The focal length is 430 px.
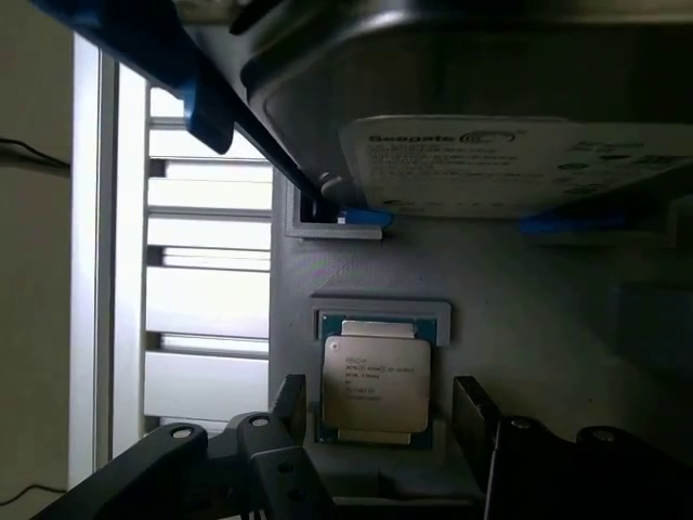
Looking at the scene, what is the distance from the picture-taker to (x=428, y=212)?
153 millimetres

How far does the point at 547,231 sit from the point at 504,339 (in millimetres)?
47

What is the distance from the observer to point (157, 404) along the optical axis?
19.4 cm

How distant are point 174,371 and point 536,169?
0.568ft

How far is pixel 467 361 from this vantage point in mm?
176

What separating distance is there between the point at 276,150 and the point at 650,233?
121 millimetres

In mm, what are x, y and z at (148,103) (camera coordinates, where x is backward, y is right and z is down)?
(-189, -88, -72)

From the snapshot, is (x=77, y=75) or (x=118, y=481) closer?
(x=118, y=481)

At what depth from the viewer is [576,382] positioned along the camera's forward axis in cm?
17.2

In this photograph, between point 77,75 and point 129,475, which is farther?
point 77,75

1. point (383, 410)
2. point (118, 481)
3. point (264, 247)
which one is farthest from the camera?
point (264, 247)

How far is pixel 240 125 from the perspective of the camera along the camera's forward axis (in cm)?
6.5

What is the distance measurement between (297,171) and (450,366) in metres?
0.11

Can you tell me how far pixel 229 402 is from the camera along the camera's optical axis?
0.626 feet

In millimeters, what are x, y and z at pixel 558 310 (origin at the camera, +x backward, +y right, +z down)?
(-171, 86, 18)

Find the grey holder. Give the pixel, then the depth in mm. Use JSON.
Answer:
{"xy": [519, 293], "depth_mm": 173}

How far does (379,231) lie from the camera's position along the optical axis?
0.14 meters

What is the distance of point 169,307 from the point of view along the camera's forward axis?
0.19 metres
